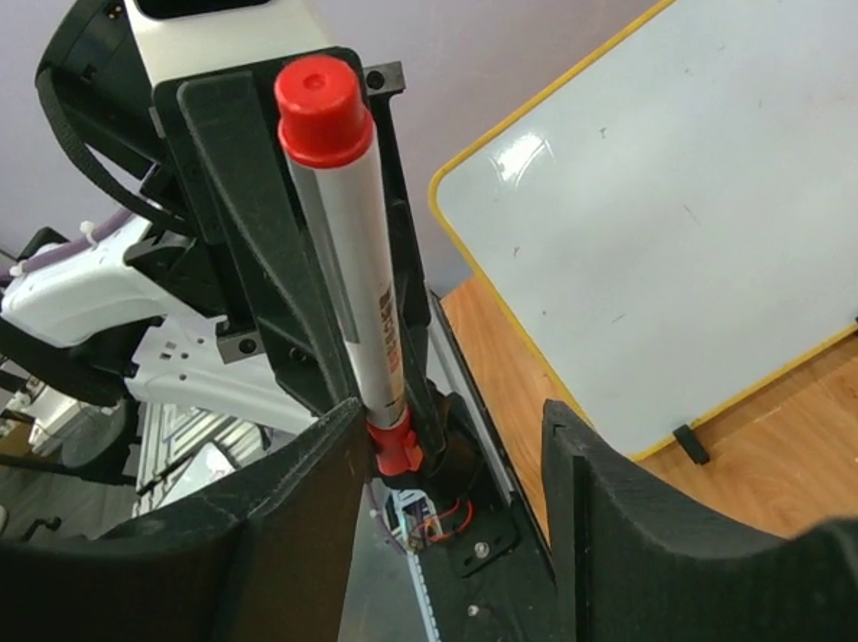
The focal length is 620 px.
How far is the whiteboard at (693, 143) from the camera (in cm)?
45.7
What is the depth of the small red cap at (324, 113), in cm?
6.5
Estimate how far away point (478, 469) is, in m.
0.609
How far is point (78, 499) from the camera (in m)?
2.613
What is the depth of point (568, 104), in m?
0.451
